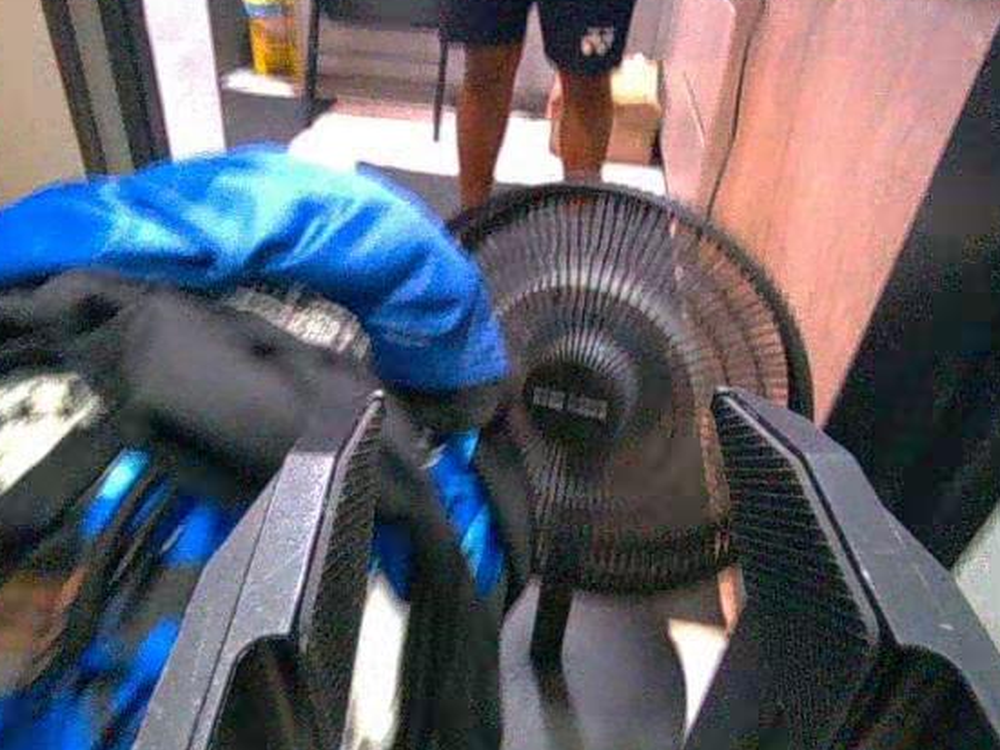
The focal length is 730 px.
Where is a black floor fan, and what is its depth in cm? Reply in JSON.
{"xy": [636, 311], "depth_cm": 51.8}
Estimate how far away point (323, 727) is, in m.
0.07
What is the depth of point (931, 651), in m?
0.07
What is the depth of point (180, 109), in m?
1.21
